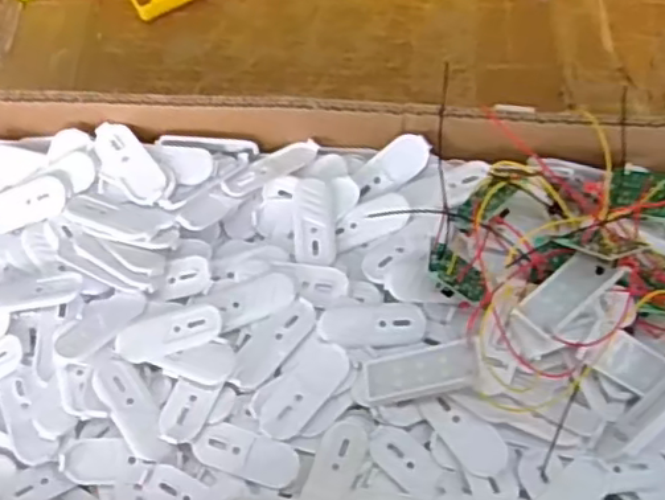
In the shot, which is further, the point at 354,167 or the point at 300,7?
the point at 300,7

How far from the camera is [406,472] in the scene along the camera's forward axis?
31.0 cm

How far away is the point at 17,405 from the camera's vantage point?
0.336 m

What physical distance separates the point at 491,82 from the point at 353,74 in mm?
82

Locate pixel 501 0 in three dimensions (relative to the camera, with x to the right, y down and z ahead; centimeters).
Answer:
(10.7, -15.3, 49.8)

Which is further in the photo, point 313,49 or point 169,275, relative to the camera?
point 313,49

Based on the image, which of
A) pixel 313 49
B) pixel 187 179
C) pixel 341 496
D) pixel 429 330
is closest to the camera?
pixel 341 496

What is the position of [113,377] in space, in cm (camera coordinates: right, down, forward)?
(-9.6, 5.7, 32.7)

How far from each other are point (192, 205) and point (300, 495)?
0.491ft

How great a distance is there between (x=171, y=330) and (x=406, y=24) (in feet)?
0.866

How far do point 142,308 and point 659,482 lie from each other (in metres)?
0.242

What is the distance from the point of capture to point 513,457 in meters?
0.306

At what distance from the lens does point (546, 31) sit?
0.482 metres

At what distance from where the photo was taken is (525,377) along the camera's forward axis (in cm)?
31.2

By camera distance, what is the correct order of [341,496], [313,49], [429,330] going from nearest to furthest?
1. [341,496]
2. [429,330]
3. [313,49]

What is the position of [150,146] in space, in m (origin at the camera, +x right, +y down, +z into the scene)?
(-0.090, -0.049, 0.388)

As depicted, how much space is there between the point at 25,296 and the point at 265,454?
137 millimetres

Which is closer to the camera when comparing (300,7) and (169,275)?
(169,275)

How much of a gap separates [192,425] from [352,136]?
0.530 feet

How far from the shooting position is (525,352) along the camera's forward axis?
31.4cm

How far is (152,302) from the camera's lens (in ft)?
1.164

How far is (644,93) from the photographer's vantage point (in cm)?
46.4

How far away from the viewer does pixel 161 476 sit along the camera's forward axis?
1.034 feet
